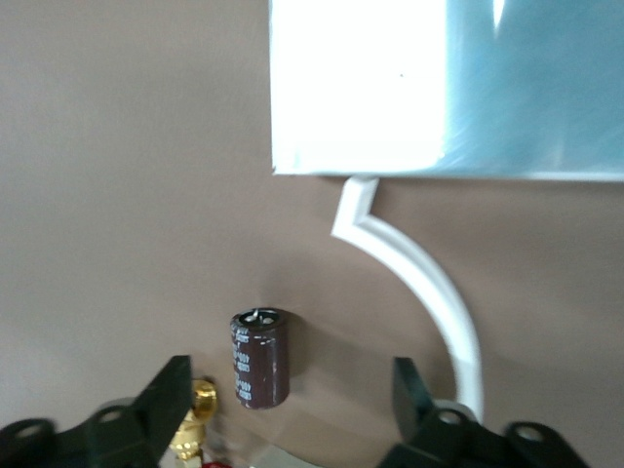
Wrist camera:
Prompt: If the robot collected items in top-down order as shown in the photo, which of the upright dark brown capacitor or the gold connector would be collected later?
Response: the gold connector

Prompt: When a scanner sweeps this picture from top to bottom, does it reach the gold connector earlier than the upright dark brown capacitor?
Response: no

